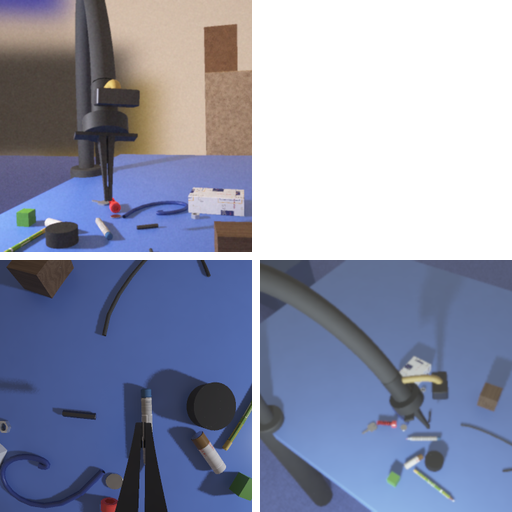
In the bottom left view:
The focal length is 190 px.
Operator: So how far away from us is the block at (244, 486) in this picture in mm?
Robot: 154mm
Operator: Estimate depth: the battery at (209, 452). I need it in mm.
Robot: 166mm
Operator: Is distance camera to the pen at (146, 410) smaller than 330mm? Return a boolean.
Robot: true
Operator: What's the camera's distance to the cylinder at (211, 405) in mm?
Robot: 163mm
Operator: Estimate the camera's range to point (93, 448). I need it in mm.
Robot: 181mm
Operator: How much distance separates the camera from the coin at (114, 481) in mm?
Robot: 176mm
